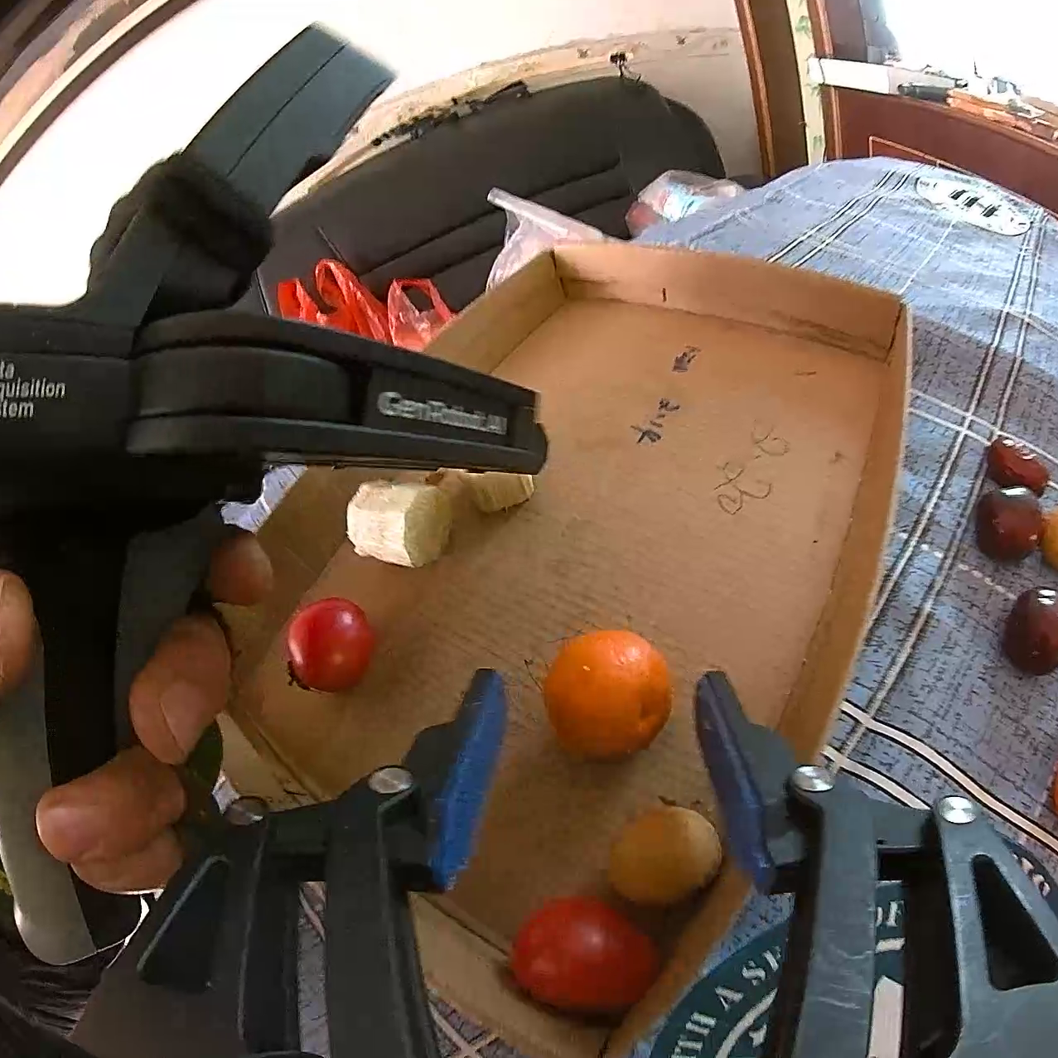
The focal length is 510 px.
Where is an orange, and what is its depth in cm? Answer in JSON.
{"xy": [608, 682], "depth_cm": 10.6}
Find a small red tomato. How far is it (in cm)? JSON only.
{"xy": [332, 640], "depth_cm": 15.2}
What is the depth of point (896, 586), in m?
0.15
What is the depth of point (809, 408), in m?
0.20
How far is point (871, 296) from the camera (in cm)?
19.1
